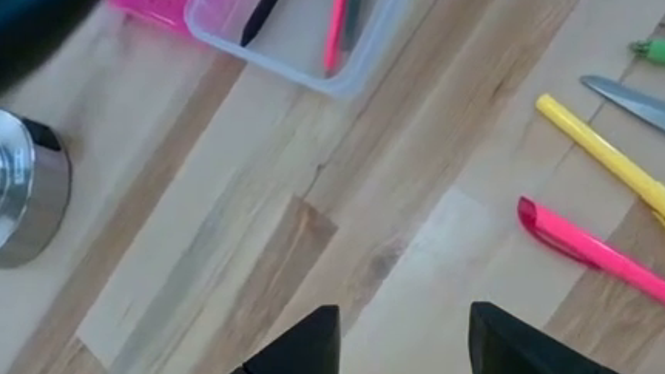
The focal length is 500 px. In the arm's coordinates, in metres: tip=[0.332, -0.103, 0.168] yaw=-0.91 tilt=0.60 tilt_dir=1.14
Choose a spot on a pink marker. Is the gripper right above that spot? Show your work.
Pink marker: at (644, 274)
Where the gripper would land: (476, 330)
Error right in the image: about 0.083 m
Error up in the image: about 0.028 m
Image right, in the arm's axes = (cos(yaw), sin(yaw)) = (cos(-0.91), sin(-0.91)) = (0.614, -0.790)
Image up, in the arm's axes = (-sin(yaw), cos(yaw)) = (0.790, 0.614)
Move = error right * image right + error up * image up = 0.083 * (0.614, -0.790) + 0.028 * (0.790, 0.614) = (0.073, -0.048) m
Target = tip + move = (0.332, -0.103) + (0.073, -0.048) = (0.405, -0.151) m
Length of the move = sqrt(0.073^2 + (-0.048)^2) = 0.087 m
Lined up (within 0.02 m)? 0.087 >= 0.02, so no
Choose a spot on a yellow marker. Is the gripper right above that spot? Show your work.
Yellow marker: at (644, 183)
Where the gripper would land: (476, 330)
Error right in the image: about 0.088 m
Error up in the image: about 0.074 m
Image right, in the arm's axes = (cos(yaw), sin(yaw)) = (cos(-0.91), sin(-0.91)) = (0.614, -0.790)
Image up, in the arm's axes = (-sin(yaw), cos(yaw)) = (0.790, 0.614)
Move = error right * image right + error up * image up = 0.088 * (0.614, -0.790) + 0.074 * (0.790, 0.614) = (0.112, -0.024) m
Target = tip + move = (0.332, -0.103) + (0.112, -0.024) = (0.444, -0.127) m
Length of the move = sqrt(0.112^2 + (-0.024)^2) = 0.115 m
Lined up (within 0.02 m)? 0.115 >= 0.02, so no
